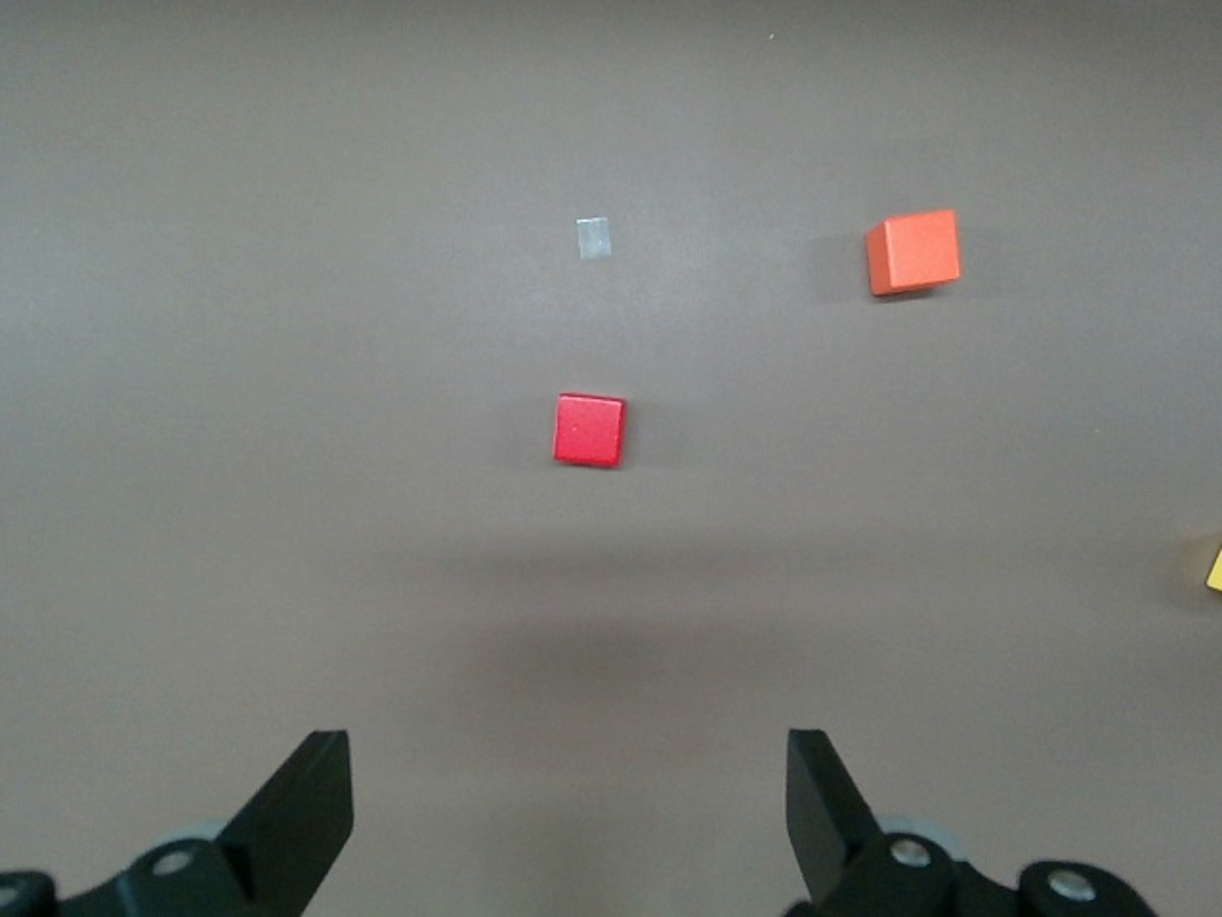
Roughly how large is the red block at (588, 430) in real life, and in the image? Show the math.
Actual size ≈ 5.1 cm
Edge pixels: (585, 463), (592, 396)
Size in pixels = √((592 - 585)² + (463 - 396)²) = 67 px
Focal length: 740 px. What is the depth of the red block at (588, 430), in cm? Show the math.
Distance from the camera = focal length · actual size / size in pixels = 740 · 5.1 / 67 = 56.3 cm
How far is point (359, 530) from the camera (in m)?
0.61
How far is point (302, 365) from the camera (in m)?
0.59
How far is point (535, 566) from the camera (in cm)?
60.5
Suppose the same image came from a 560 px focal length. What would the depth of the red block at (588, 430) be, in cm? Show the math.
Distance from the camera = focal length · actual size / size in pixels = 560 · 5.1 / 67 = 42.6 cm
